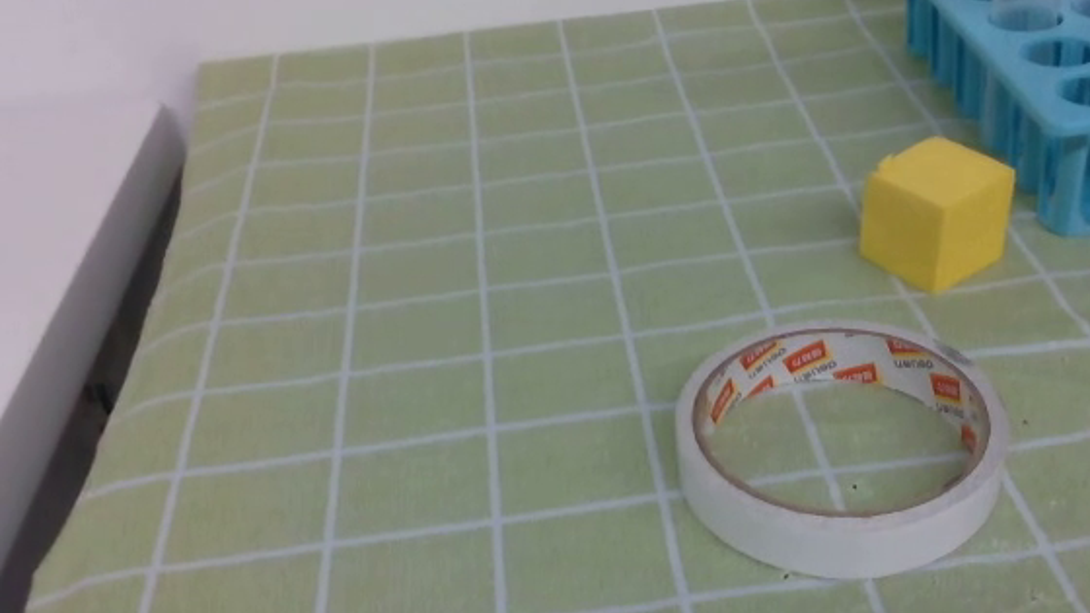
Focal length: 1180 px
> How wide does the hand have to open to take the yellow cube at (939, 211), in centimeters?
5.0 cm
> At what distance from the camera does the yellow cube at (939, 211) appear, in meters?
0.390 m
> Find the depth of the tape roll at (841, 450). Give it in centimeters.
35.3 cm
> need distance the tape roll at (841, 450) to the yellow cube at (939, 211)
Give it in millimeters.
94 mm
